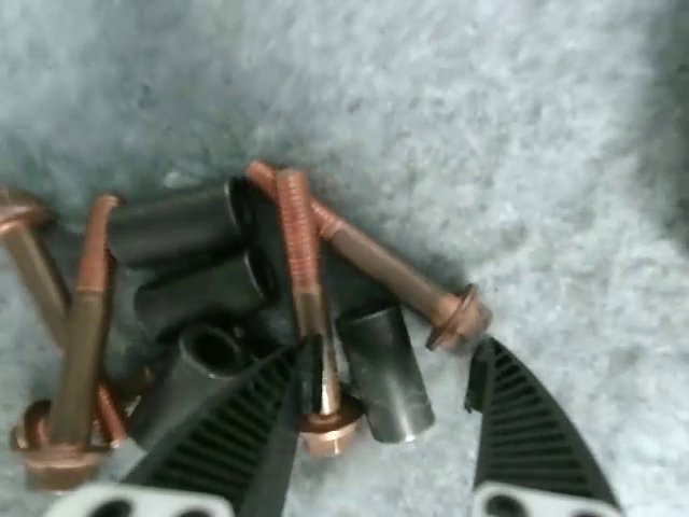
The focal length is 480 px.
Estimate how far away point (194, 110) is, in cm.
13.0
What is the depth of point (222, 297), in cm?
12.2
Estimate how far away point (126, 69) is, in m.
0.13
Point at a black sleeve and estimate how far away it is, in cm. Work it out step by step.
Location: (385, 371)
Opposite edges: (364, 311), (405, 442)
Apparent span = √((405 − 364)² + (442 − 311)²) = 137 px
Physical span ≈ 3.6 cm
Distance from the camera = focal length × physical span / apparent span = 480 × 3.6 / 137 = 12.6 cm
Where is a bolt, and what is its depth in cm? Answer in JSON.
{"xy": [305, 290], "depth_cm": 12.6}
